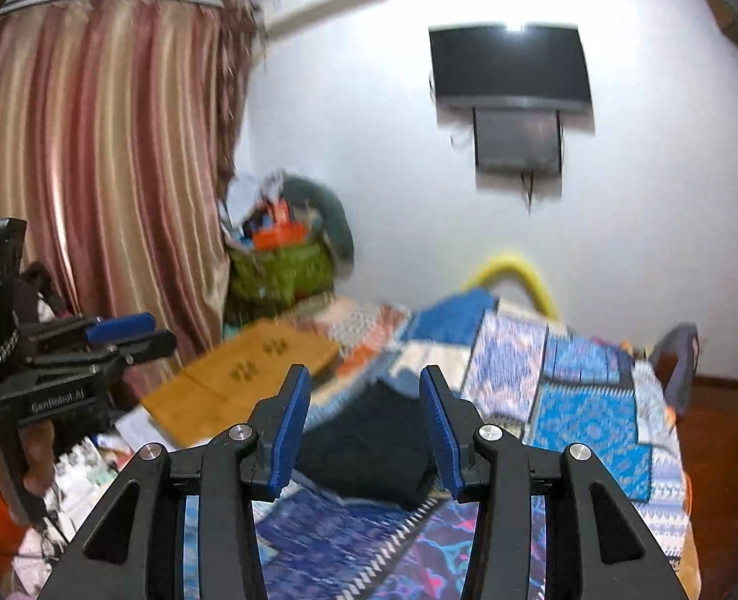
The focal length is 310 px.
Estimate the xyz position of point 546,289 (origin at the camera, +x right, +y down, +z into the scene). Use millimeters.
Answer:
(877, -52, 1348)

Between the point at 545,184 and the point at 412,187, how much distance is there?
0.671 meters

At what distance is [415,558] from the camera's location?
0.249 m

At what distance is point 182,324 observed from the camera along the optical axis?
57.61 inches

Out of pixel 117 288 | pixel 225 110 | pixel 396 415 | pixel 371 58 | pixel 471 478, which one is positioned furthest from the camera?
pixel 225 110

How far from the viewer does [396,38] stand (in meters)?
1.189

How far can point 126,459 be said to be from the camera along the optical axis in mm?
537

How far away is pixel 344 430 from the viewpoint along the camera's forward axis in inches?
18.54

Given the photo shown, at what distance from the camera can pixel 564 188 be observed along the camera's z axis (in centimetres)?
113.5

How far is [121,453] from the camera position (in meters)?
0.549

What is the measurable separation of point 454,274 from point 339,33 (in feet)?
5.119

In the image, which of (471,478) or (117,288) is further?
(117,288)

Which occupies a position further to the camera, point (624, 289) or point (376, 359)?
point (624, 289)

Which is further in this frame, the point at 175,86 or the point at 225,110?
the point at 225,110

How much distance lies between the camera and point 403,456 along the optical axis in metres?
0.391

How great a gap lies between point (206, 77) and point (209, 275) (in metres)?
1.299

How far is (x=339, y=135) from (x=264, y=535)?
1781 millimetres

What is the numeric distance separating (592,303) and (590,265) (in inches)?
7.71

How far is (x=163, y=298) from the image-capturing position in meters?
1.364

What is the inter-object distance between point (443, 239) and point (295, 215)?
0.797 m

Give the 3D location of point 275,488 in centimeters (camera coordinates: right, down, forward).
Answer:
(-2.3, 4.8, 6.6)

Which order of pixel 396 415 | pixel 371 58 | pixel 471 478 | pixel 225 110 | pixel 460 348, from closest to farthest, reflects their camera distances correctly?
pixel 471 478 → pixel 396 415 → pixel 460 348 → pixel 371 58 → pixel 225 110

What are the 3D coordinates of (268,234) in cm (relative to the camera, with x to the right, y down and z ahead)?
(-50.2, -32.9, 146.3)
